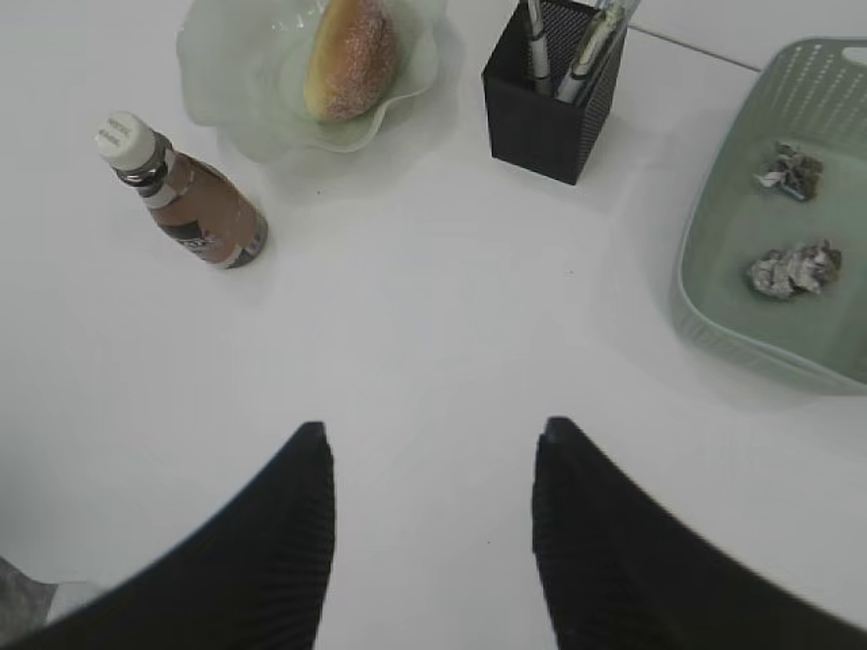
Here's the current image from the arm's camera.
Width of the brown coffee bottle at pixel [197, 206] please. Tell me briefly. Probably around 2.0 inches.
Find the depth of the pen holder at pixel [546, 136]. Tell me briefly. 18.1 inches or so.
How far off is the brown coffee bottle at pixel [197, 206] from whoever took this picture? Tell me briefly. 17.8 inches, roughly.
